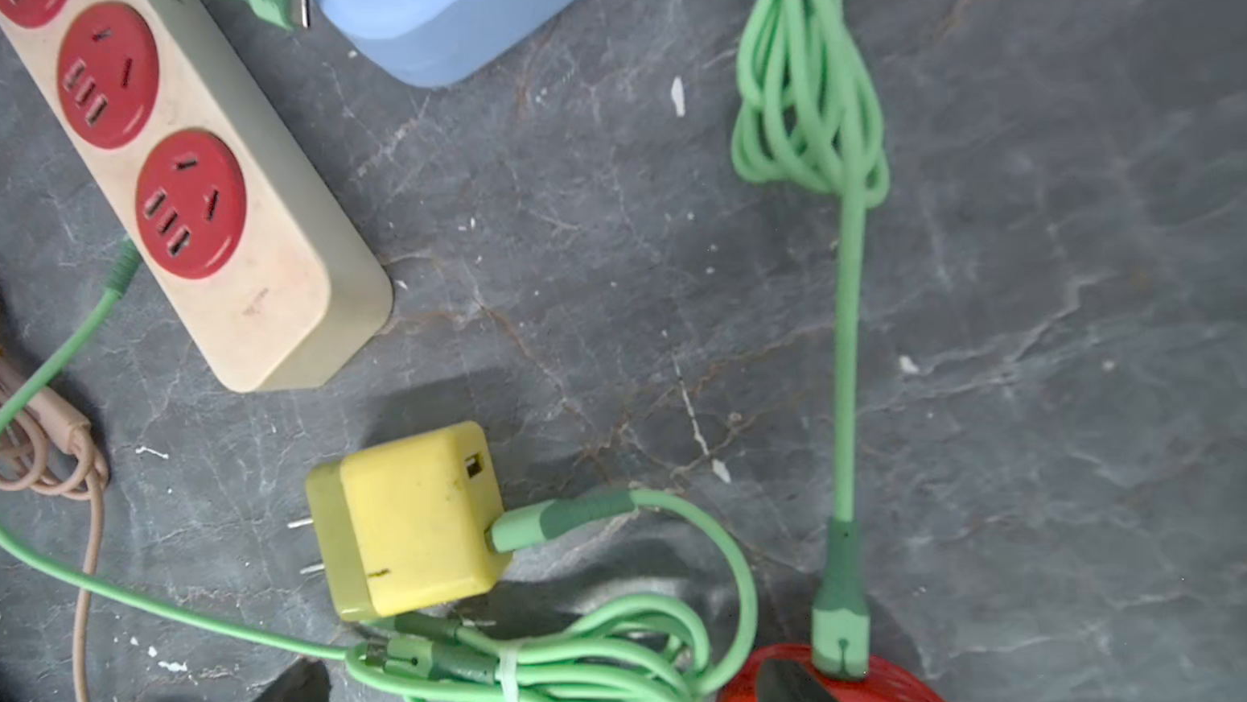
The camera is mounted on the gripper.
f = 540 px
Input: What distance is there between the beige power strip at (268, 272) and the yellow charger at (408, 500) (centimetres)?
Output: 6.7
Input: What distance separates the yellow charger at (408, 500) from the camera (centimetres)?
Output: 13.5
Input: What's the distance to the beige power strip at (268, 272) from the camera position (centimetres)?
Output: 14.2
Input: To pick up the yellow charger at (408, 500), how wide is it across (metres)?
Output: 0.050
